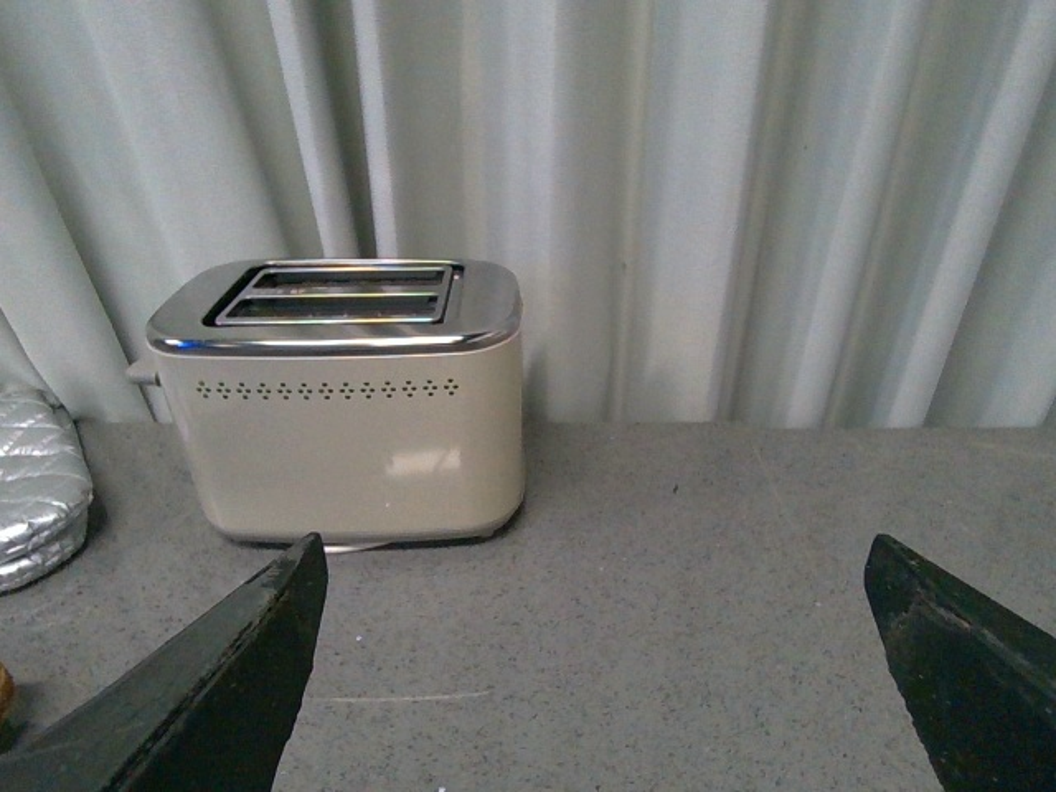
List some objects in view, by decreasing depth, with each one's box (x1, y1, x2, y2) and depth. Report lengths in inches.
white curtain: [0, 0, 1056, 427]; 23.6 in
silver quilted object: [0, 384, 92, 592]; 20.2 in
cream toaster: [139, 259, 525, 546]; 16.8 in

